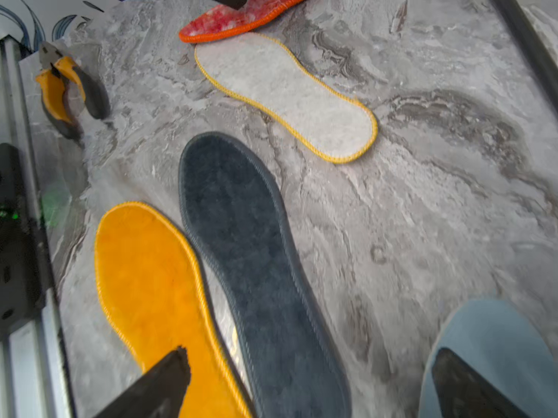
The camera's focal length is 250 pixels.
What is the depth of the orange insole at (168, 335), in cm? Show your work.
True span ~ 6.7 cm
Edge pixels: (129, 349), (214, 319)
Apparent span = sqrt((214 - 129)**2 + (349 - 319)**2) = 90 px
Distance = focal length * true span / apparent span = 250 * 6.7 / 90 = 18.6 cm
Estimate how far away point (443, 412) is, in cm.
10.5
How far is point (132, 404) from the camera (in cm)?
6.6
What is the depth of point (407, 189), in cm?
20.4
